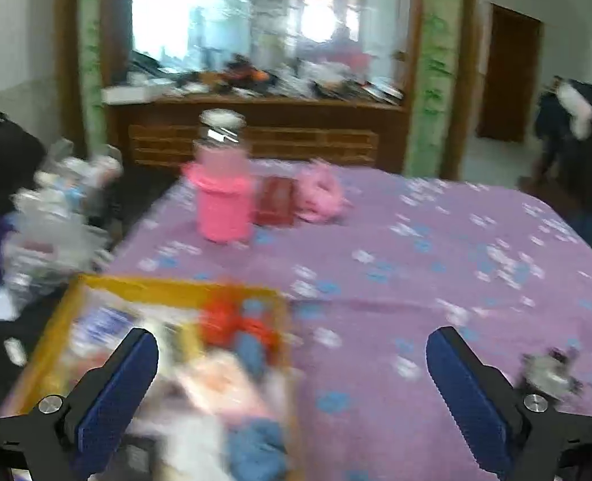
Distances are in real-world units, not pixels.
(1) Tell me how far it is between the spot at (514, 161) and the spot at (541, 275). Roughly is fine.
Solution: around 401 centimetres
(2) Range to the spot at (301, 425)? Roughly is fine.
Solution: around 27 centimetres
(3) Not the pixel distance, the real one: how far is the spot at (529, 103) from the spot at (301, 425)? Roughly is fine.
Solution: around 528 centimetres
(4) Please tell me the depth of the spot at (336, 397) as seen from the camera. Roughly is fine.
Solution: around 29 centimetres
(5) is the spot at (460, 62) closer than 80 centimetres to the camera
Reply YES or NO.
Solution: NO
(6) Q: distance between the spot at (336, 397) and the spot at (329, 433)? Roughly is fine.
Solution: around 4 centimetres
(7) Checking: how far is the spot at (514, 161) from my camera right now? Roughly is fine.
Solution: around 360 centimetres
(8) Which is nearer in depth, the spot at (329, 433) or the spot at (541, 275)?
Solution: the spot at (329, 433)
